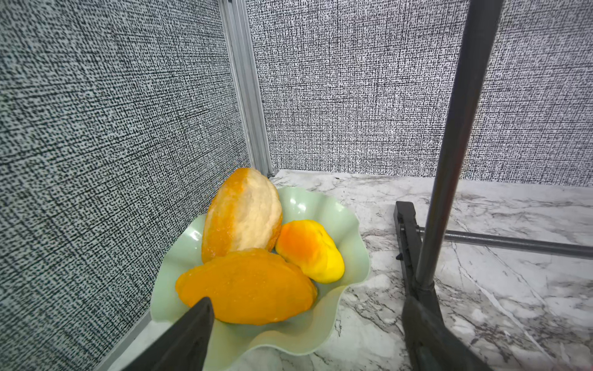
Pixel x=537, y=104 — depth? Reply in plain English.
Looking through the camera, pixel x=537, y=104 is about 14.4in away.
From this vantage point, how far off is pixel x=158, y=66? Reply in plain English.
In this image, the depth of pixel x=158, y=66 is roughly 11.7in.
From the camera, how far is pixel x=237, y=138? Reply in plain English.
Pixel x=237, y=138 is at a depth of 19.0in.
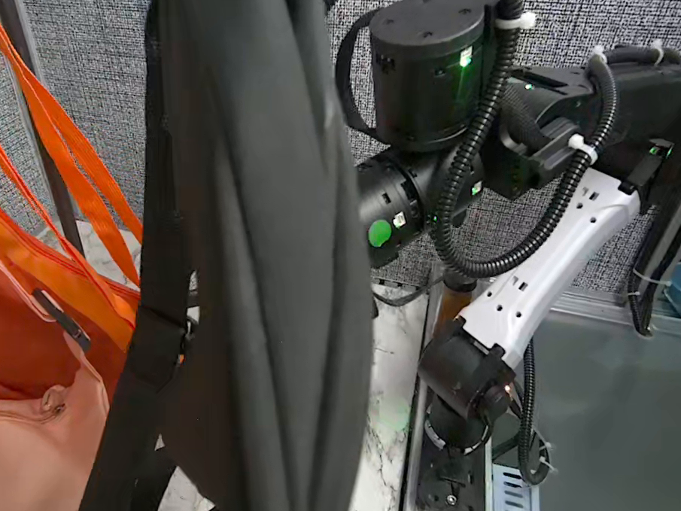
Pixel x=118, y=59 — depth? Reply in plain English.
Looking through the camera, pixel x=118, y=59 is about 30.0in away.
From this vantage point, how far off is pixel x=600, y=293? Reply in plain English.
In this image, the depth of pixel x=600, y=293 is roughly 32.4in.
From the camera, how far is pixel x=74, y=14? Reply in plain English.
Pixel x=74, y=14 is at a depth of 28.8in.
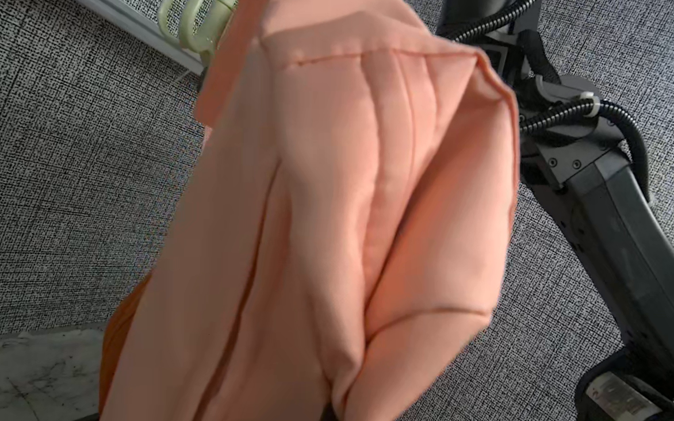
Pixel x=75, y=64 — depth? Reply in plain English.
Looking through the camera, pixel x=75, y=64 is about 19.9in away.
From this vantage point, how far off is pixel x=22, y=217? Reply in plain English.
In this image, the depth of pixel x=22, y=217 is roughly 21.2in.
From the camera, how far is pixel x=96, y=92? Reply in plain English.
Pixel x=96, y=92 is at a depth of 21.4in.
